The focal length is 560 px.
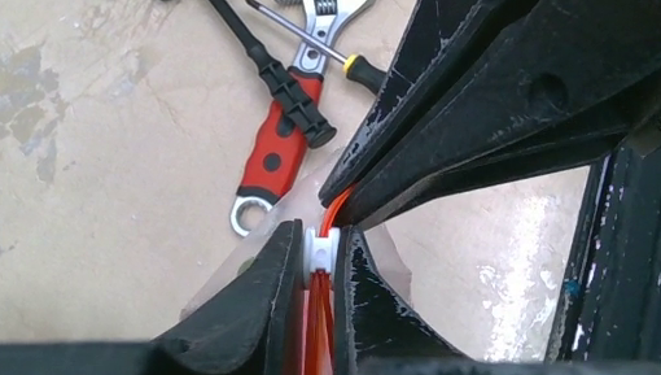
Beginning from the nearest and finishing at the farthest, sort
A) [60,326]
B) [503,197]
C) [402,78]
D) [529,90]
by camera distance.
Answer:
[529,90] < [402,78] < [60,326] < [503,197]

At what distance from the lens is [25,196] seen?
1.308 feet

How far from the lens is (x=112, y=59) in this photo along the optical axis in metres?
0.44

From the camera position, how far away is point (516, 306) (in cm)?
38.9

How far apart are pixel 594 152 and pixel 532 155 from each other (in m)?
0.02

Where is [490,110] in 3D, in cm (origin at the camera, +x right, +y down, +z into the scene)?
(3.2, -1.5, 10.9)

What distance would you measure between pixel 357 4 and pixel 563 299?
0.896 ft

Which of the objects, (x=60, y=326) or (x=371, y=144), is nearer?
(x=371, y=144)

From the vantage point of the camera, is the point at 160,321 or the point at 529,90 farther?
the point at 160,321

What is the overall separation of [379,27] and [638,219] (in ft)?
0.82

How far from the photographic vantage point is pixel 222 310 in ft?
0.30

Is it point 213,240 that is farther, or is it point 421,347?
point 213,240

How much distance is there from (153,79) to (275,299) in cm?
37.3

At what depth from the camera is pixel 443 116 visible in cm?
11.8

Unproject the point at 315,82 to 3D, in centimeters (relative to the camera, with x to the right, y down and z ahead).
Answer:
(-1.1, -8.0, 42.2)

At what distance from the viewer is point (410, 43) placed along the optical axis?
0.12 metres

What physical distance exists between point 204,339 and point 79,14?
0.44 meters

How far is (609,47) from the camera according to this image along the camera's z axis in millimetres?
82

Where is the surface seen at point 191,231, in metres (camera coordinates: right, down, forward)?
(-0.096, 0.030, 0.395)

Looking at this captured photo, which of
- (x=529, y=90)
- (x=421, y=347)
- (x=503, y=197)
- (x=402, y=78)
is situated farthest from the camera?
(x=503, y=197)

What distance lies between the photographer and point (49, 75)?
1.408ft

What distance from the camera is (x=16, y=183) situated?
15.80 inches

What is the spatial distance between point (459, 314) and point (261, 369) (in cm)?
34.2
